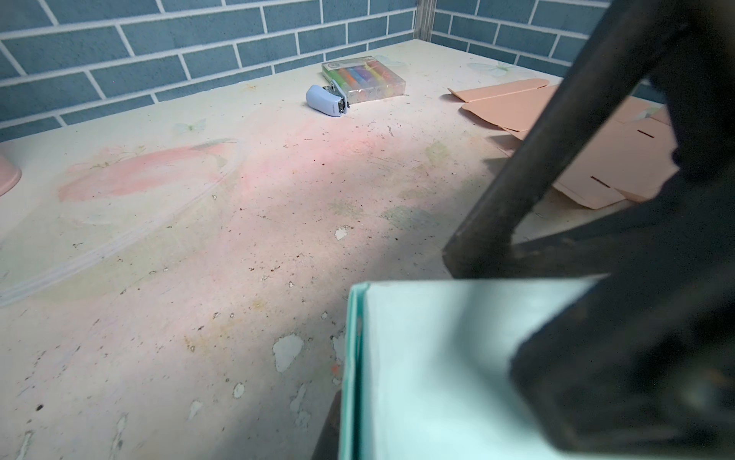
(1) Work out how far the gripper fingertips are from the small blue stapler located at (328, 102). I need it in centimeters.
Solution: approximately 36.7 cm
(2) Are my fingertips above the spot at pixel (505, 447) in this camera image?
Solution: yes
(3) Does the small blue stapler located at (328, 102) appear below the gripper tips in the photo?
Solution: no
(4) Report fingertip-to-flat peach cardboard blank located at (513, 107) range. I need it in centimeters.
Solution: approximately 44.7 cm
